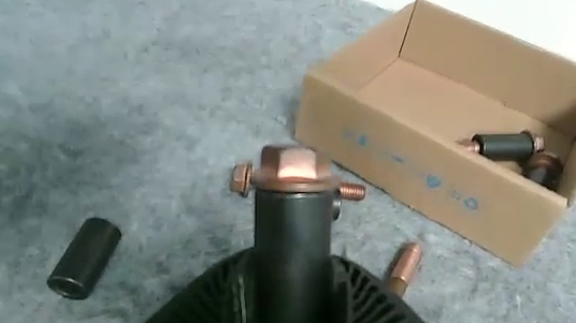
Physically, the spare black sleeve at pixel (84, 255) is about 37 millimetres in length.
In reality, the spare black sleeve at pixel (84, 255) is 18 millimetres wide.
Depth comparison of the spare black sleeve at pixel (84, 255) and the copper hex-head bolt: the farther is the spare black sleeve.
From the look of it, the short black cylindrical sleeve at pixel (290, 247) is 107 millimetres from the camera.
